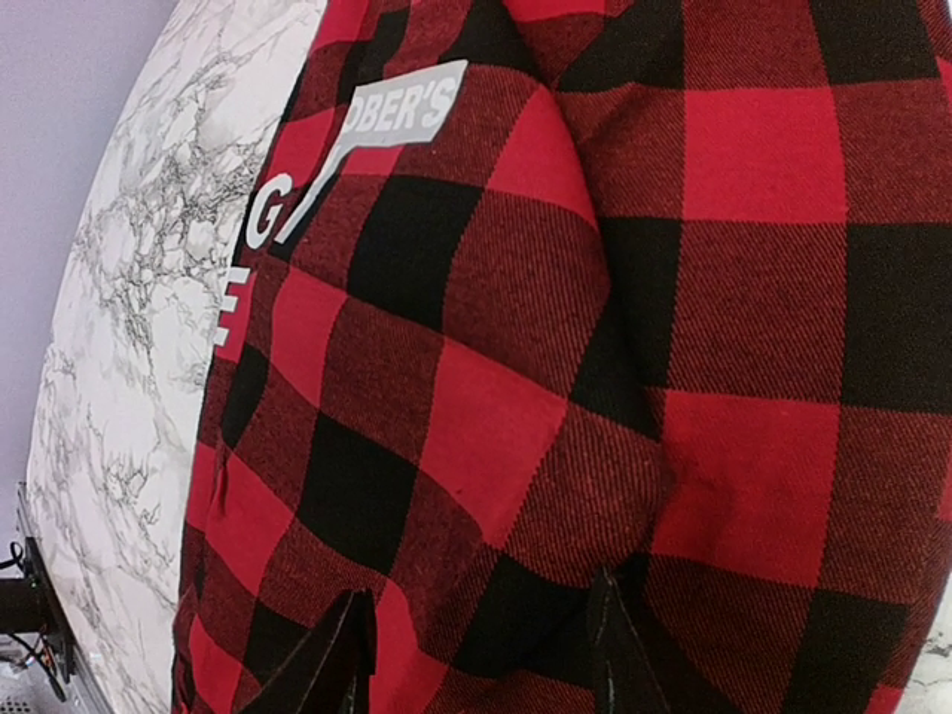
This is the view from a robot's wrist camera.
Prompt: How far must the arm move sideways so the gripper is aligned with the cloth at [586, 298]?
Response: 2.4 cm to the right

Prompt: Tool tip moves 2 cm along its heading. Still short of the cloth afterwards?
Response: yes

